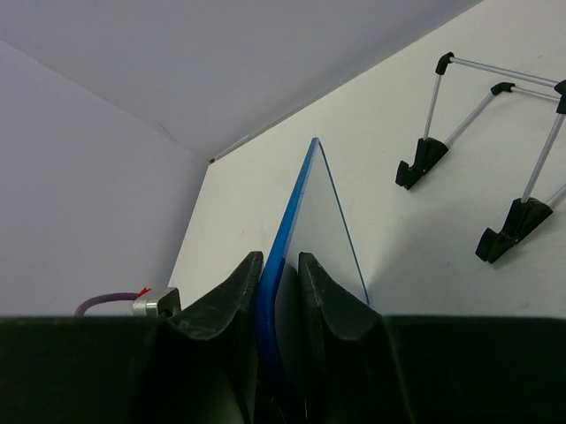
> i need the depth for pixel [248, 287]
Answer in a sentence.
Pixel [248, 287] sits 10.1 centimetres from the camera.
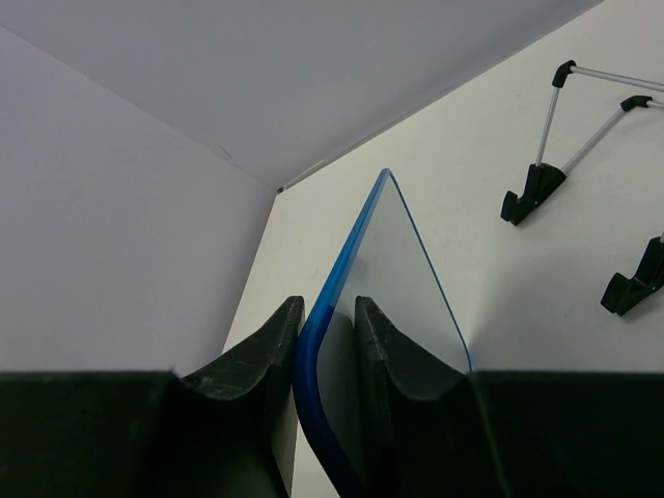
> i need the depth for pixel [434, 367]
Answer in a sentence.
Pixel [434, 367] sits 8.1 centimetres from the camera.
